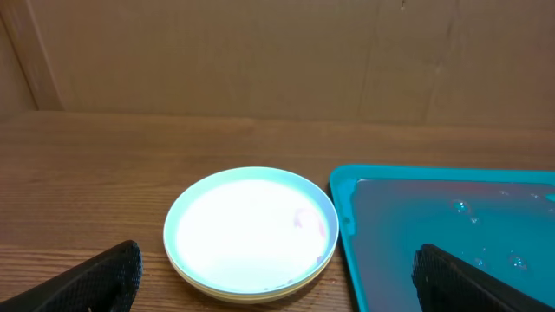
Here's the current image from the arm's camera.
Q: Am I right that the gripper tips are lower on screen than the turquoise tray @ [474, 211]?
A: Yes.
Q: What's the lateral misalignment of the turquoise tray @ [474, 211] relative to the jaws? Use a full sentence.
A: To line the gripper up with the turquoise tray @ [474, 211], it needs to move 256 mm to the right.
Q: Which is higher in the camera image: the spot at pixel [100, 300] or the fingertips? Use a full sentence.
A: The fingertips are higher in the camera image.
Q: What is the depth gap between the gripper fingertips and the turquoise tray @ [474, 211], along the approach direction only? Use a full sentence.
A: The along-axis distance from the fingertips to the turquoise tray @ [474, 211] works out to 226 mm.
